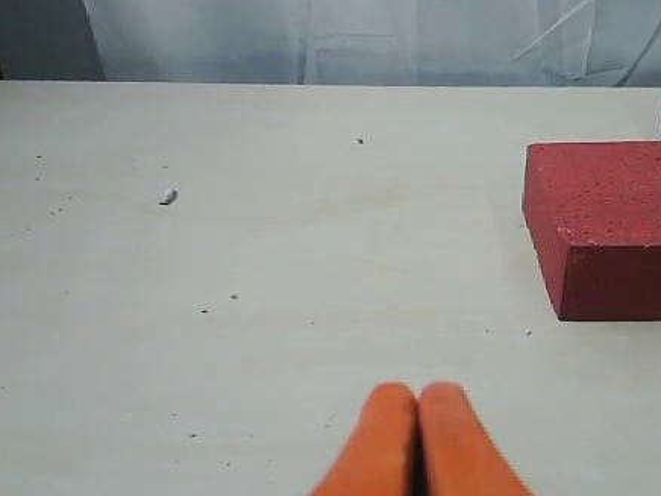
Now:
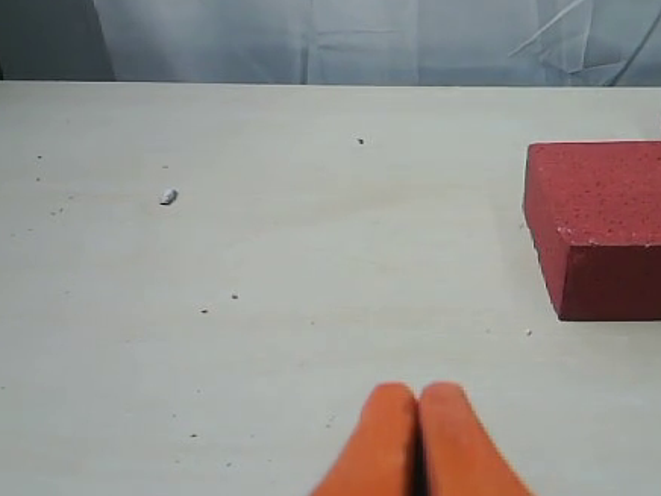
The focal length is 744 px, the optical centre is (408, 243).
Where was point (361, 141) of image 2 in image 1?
[361, 141]
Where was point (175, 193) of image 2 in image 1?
[174, 193]
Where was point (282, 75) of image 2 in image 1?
[279, 78]
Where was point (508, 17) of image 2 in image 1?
[508, 18]
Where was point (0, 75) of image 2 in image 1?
[0, 74]
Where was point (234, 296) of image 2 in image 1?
[233, 296]
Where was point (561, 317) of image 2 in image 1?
[561, 317]
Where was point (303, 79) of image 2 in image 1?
[301, 81]
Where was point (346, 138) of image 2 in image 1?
[345, 138]
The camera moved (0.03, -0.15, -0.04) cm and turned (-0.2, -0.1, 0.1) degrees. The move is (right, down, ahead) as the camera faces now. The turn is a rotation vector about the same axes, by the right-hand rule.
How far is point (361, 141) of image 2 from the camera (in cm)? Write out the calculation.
In image 1: (361, 141)
Lens distortion: small
Without the rotation = (361, 141) rotated by (0.2, 0.1, -0.1) degrees = (362, 138)
Parallax in y = 138 - 141 = -3 px, too small to triangulate
Depth by eye: about 58.9 cm
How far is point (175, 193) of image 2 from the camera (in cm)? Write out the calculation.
In image 1: (174, 193)
Lens distortion: small
Without the rotation = (174, 193) rotated by (0.2, 0.1, -0.1) degrees = (175, 191)
Parallax in y = 191 - 193 = -2 px, too small to triangulate
Depth by eye: about 51.9 cm
